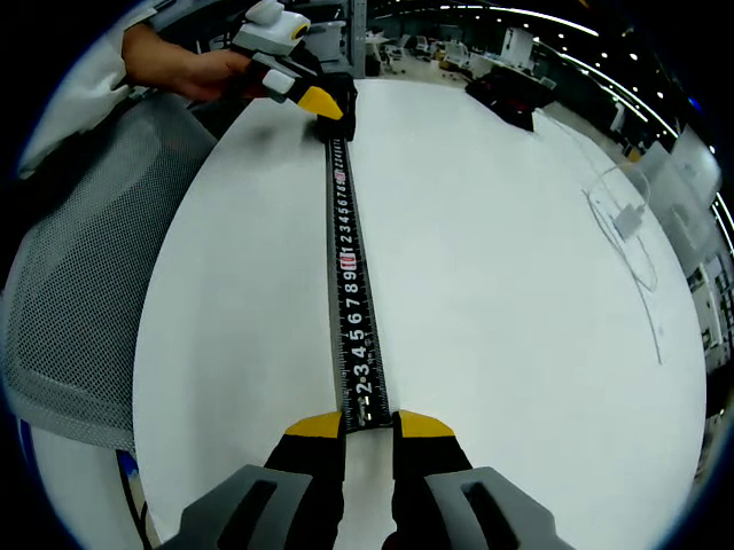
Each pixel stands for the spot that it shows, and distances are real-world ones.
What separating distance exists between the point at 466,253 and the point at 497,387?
0.10 metres

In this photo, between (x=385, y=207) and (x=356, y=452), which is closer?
(x=356, y=452)

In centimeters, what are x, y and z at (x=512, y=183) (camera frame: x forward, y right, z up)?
(23.1, 16.9, 12.8)

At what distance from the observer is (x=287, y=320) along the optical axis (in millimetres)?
152

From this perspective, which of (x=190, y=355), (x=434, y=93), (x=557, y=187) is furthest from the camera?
(x=434, y=93)

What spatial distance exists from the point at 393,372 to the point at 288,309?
79mm

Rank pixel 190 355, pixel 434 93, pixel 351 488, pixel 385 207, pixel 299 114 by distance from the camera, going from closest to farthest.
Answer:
pixel 351 488 → pixel 190 355 → pixel 385 207 → pixel 299 114 → pixel 434 93

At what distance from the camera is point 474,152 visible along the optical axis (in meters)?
0.26

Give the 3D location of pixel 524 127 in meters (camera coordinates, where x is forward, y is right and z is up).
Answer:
(0.333, 0.317, 0.336)

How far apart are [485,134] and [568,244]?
0.22 m

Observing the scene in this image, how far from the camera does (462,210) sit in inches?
8.00

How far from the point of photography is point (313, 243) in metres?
0.18

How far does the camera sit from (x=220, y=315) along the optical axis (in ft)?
0.50

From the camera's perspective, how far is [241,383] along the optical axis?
13.2 cm

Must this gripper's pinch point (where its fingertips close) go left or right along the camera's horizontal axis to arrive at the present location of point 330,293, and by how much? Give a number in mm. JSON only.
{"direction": "left", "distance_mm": 29}

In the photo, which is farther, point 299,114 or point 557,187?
point 299,114

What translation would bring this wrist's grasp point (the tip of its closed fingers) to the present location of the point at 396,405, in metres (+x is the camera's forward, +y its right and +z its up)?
(0.006, 0.012, -0.005)

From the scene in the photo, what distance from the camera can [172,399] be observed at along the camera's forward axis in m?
0.12

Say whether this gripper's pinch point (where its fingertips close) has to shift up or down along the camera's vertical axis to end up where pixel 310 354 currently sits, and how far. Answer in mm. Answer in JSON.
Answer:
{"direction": "up", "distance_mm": 23}

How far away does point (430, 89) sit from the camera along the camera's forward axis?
38.5cm

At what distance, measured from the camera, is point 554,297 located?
0.17 meters

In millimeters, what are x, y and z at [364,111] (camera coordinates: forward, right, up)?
(301, -8, 280)

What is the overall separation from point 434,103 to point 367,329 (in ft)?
1.43

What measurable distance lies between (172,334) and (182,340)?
1.4cm

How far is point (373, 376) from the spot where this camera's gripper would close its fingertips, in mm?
20

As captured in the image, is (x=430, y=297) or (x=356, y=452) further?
(x=430, y=297)

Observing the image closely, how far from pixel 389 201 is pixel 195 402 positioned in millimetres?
223
